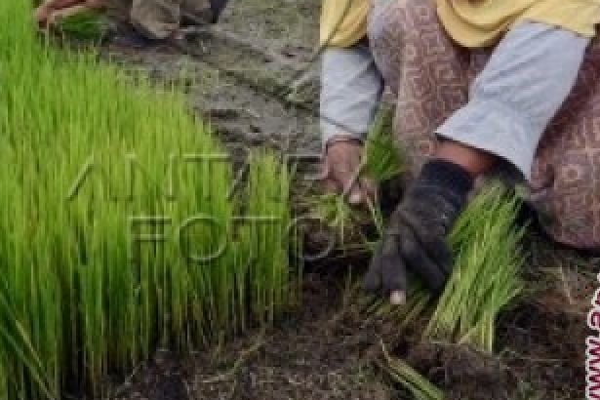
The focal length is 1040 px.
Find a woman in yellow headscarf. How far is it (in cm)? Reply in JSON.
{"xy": [517, 12], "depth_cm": 165.2}
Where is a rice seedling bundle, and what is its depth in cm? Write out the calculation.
Pixel: (480, 268)
Edge pixels: (461, 340), (502, 184)
Apparent span = sqrt((502 - 461)^2 + (340 - 184)^2) = 161 px
Real span: about 23.3 cm
Depth = focal length * real span / apparent span = 1040 * 23.3 / 161 = 150.5 cm
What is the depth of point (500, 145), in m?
1.534
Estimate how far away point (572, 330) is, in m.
1.482
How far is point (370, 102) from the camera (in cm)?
182.1
